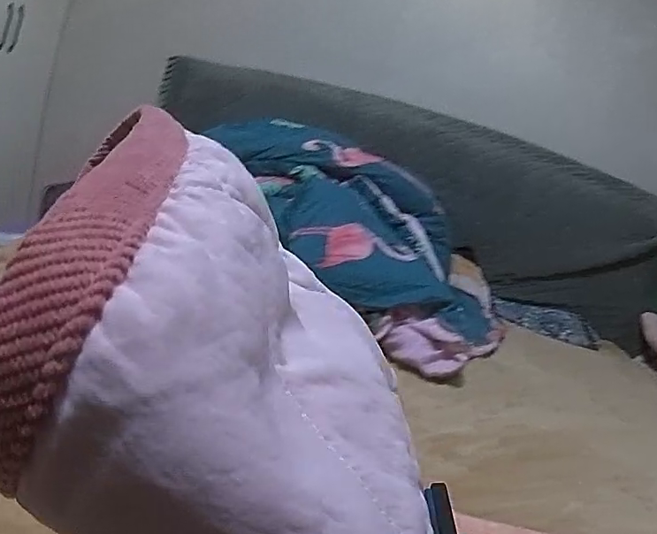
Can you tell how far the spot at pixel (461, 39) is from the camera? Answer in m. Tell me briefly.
It's roughly 2.07 m from the lens.

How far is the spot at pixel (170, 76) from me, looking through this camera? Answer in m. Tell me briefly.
It's about 2.11 m away.

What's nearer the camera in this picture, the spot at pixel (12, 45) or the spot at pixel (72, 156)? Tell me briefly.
Pretty sure it's the spot at pixel (12, 45).

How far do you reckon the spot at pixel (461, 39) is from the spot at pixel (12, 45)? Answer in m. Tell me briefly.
Close to 1.95 m.

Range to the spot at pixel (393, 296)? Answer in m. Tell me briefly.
The spot at pixel (393, 296) sits about 1.13 m away.

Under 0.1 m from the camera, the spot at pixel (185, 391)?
Yes

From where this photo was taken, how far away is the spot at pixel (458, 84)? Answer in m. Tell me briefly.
It's 2.10 m away.

